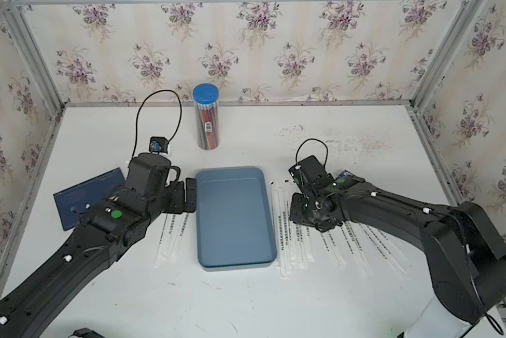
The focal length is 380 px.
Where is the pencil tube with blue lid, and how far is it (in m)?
(206, 96), 0.978 m
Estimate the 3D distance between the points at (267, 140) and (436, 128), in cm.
54.8
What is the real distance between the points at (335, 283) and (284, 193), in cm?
25.3
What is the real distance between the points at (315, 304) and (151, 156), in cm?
51.4
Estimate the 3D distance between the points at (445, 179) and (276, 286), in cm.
61.1
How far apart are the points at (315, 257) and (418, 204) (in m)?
0.40
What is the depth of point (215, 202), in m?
1.00
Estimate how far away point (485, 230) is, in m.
0.49
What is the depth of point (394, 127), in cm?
118.2
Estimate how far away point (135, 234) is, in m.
0.57
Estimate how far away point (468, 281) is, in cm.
46.2
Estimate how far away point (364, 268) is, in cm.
88.8
